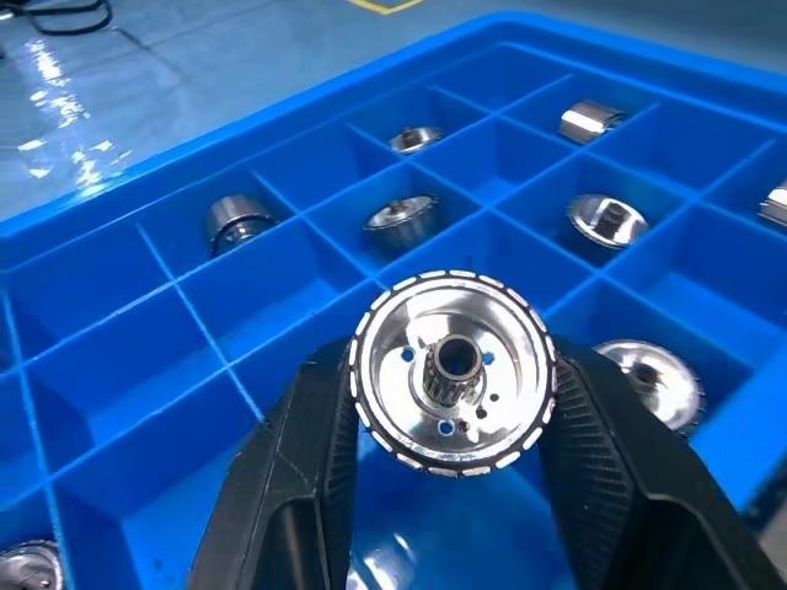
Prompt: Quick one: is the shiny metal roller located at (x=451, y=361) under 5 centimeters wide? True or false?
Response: true

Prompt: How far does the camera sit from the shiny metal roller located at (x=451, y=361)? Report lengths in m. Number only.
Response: 0.088

